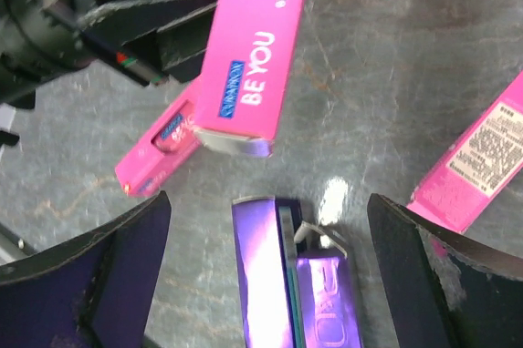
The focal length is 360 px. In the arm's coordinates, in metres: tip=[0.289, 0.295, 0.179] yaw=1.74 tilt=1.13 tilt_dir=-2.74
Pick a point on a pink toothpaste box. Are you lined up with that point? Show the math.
Pink toothpaste box: pixel (495, 148)
Going straight down, the gripper lands at: (360, 217)
Error right in the image ~ 0.098 m
Error up in the image ~ 0.039 m
Image right, in the arm's axes = (cos(yaw), sin(yaw)) = (cos(1.74), sin(1.74)) = (-0.168, 0.986)
Image up, in the arm's axes = (-sin(yaw), cos(yaw)) = (-0.986, -0.168)
Move = error right * image right + error up * image up = 0.098 * (-0.168, 0.986) + 0.039 * (-0.986, -0.168) = (-0.055, 0.090) m
New position = tip + move = (0.289, 0.295) + (-0.055, 0.090) = (0.234, 0.385) m
Distance to move = sqrt((-0.055)**2 + 0.090**2) = 0.105 m
Lined up (within 0.02 m)? 0.105 >= 0.02, so no
